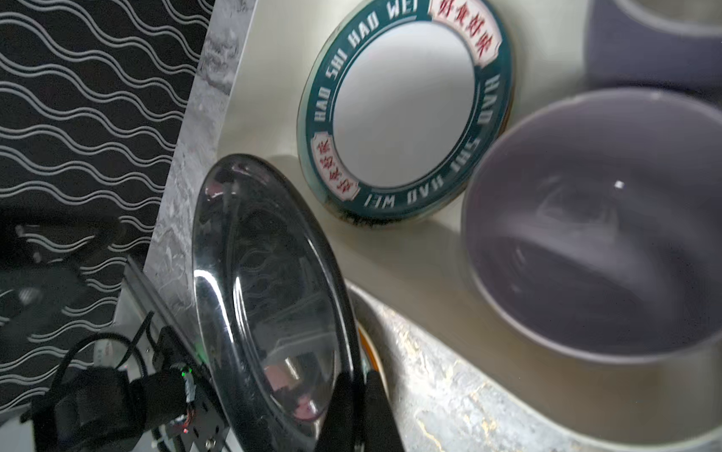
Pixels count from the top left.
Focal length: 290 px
Q1. depth of point (134, 428)
(in cm) A rough figure will do.
A1. 33cm

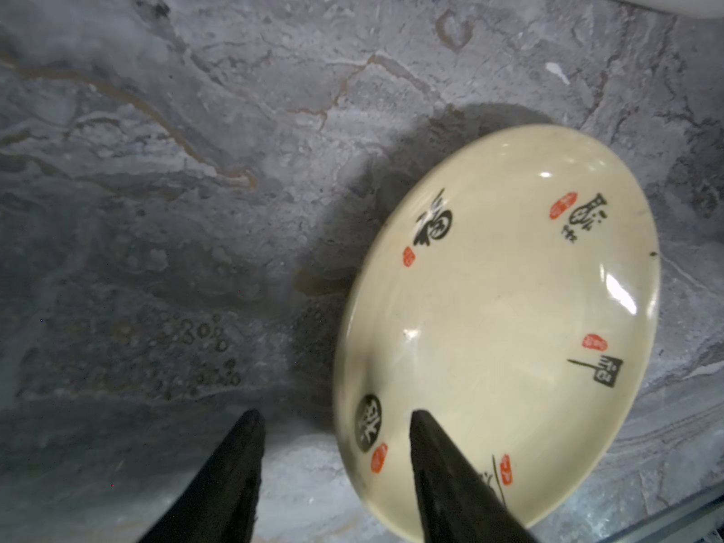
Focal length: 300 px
Q2. depth of point (508, 345)
(in cm) A rough figure will do.
A2. 14cm

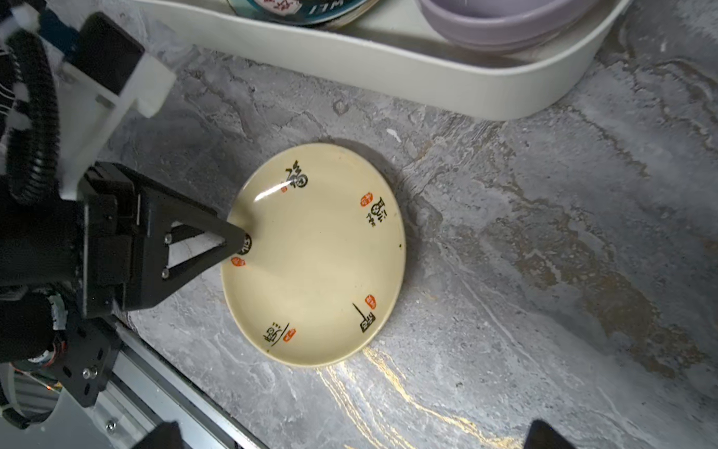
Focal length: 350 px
Q3. depth of point (598, 340)
(in cm) A rough figure will do.
A3. 20cm

